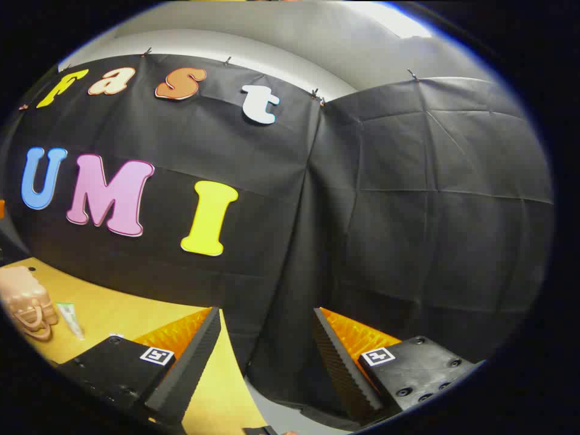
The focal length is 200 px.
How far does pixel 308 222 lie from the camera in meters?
0.80

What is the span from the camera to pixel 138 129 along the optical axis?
48.3cm

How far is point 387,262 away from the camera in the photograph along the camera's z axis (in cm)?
49.7

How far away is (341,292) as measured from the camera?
0.60 meters

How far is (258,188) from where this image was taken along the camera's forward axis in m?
0.76

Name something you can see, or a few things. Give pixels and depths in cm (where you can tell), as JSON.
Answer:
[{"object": "cloth", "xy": [391, 210], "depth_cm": 52.5}, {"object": "suitcase", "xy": [25, 298]}, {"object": "pale tube", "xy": [72, 319]}]

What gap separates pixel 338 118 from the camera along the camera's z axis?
2.539 feet

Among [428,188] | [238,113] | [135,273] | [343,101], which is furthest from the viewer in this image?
[343,101]

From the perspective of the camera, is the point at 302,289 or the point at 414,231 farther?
the point at 302,289

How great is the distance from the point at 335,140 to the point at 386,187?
1.197 ft

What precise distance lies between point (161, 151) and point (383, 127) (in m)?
0.82

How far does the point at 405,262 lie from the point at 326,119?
0.80 m

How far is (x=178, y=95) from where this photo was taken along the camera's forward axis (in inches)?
21.29

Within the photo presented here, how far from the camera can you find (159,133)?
535 mm

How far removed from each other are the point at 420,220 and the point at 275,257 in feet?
1.96

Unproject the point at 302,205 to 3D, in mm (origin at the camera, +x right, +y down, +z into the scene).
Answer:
(57, -58, 831)

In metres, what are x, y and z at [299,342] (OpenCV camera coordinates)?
(0.061, 0.613, 0.672)

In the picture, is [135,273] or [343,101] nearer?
[135,273]
